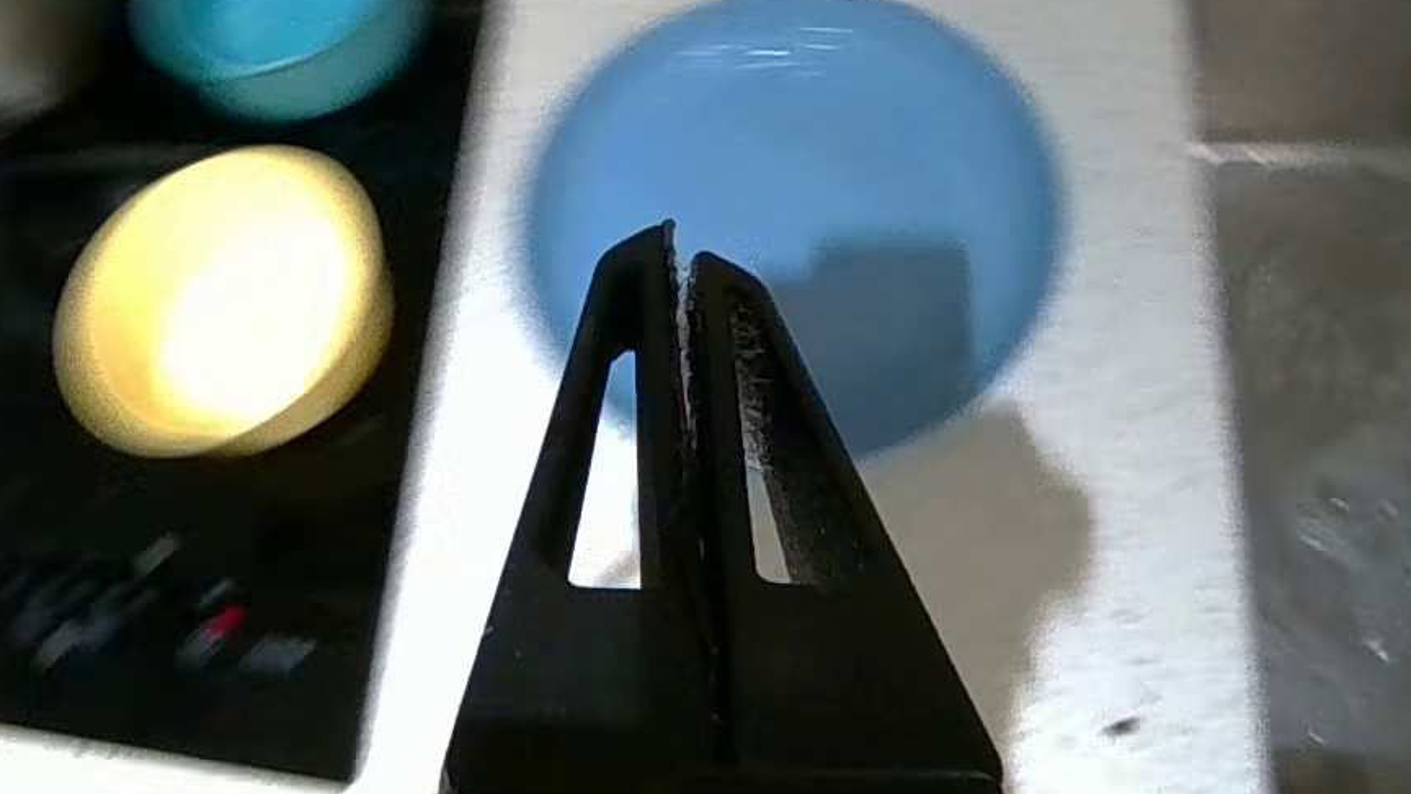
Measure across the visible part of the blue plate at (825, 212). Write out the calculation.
Actual size ≈ 20.1 cm
Edge pixels: (544, 131), (1052, 279)
Apparent size = sqrt((1052 - 544)^2 + (279 - 131)^2) = 529 px
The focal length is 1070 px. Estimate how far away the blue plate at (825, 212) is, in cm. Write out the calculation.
Distance = focal length * actual size / apparent size = 1070 * 20.1 / 529 = 40.7 cm
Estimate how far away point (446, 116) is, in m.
0.463
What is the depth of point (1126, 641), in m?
0.338
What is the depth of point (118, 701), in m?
0.401
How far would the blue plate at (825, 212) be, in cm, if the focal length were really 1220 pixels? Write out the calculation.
Distance = focal length * actual size / apparent size = 1220 * 20.1 / 529 = 46.4 cm
